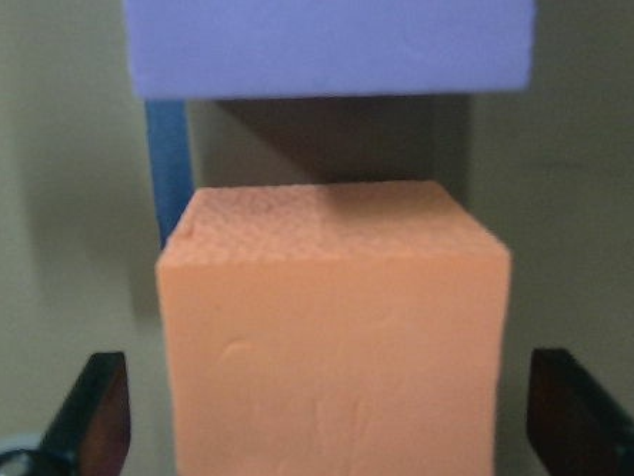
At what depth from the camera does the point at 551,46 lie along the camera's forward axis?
15.9cm

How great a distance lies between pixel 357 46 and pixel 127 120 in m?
0.081

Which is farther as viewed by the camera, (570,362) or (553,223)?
(553,223)

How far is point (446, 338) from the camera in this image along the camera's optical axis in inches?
4.50

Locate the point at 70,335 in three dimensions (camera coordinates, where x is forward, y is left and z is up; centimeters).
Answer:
(17.5, 6.5, -2.6)

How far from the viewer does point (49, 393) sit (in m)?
0.180

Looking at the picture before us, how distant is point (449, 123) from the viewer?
0.535 ft

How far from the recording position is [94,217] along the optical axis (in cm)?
16.6

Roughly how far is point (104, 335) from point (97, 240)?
26mm

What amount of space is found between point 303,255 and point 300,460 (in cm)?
3.7

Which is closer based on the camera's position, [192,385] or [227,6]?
[227,6]

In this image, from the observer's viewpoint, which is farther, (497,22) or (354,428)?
(354,428)

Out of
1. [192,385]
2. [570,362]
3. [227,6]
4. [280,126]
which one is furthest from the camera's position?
[280,126]

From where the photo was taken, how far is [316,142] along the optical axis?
163mm

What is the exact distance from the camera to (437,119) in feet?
0.534

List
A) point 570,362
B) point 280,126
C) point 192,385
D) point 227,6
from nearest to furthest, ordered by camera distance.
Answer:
point 227,6
point 192,385
point 570,362
point 280,126

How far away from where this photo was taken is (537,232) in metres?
0.172

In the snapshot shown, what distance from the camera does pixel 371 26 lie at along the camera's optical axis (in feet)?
0.316

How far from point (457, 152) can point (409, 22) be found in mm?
73

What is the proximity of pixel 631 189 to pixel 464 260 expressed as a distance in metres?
0.081

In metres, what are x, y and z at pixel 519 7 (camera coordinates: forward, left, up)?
(0.097, -0.029, 0.033)

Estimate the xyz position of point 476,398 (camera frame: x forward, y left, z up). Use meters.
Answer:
(0.117, -0.027, -0.027)

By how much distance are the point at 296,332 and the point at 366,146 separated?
0.065 metres
